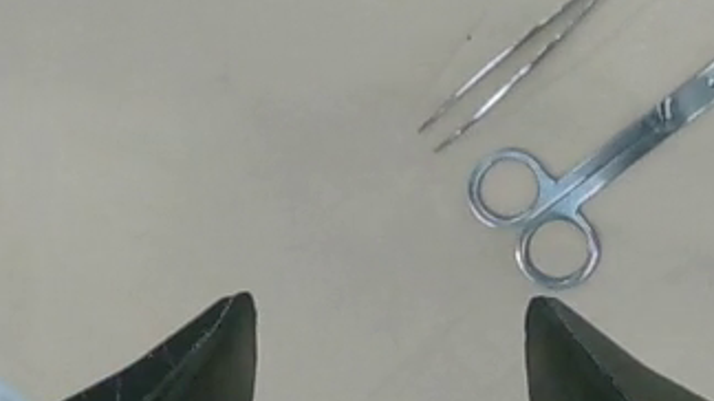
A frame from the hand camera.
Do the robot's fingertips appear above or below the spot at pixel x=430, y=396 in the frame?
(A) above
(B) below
A
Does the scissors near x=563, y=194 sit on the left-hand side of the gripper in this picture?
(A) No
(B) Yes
A
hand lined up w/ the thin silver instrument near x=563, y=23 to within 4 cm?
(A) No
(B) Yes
A
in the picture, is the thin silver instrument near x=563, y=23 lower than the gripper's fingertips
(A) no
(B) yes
A
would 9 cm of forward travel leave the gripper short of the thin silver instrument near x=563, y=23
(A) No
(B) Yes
B
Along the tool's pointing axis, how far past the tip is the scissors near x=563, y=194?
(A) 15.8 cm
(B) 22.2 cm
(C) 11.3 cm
C
